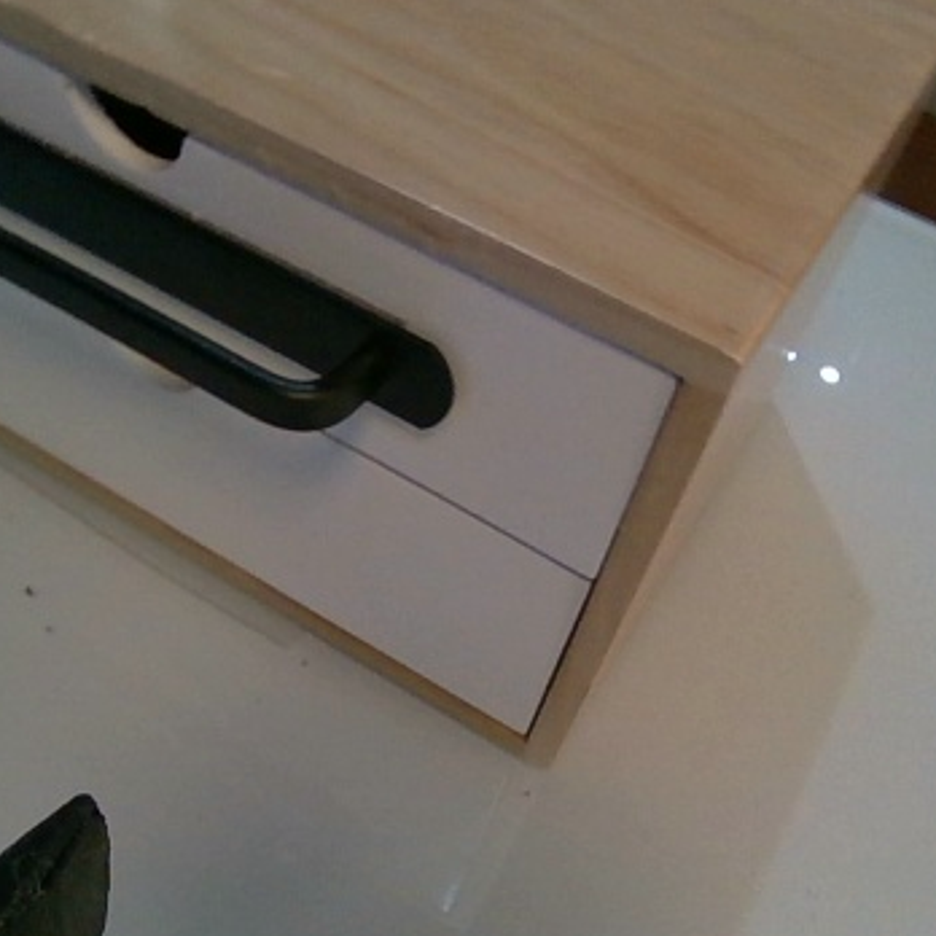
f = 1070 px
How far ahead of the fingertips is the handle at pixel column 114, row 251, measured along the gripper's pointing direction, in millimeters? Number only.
236
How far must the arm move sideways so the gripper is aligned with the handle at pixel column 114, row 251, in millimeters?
left by 107
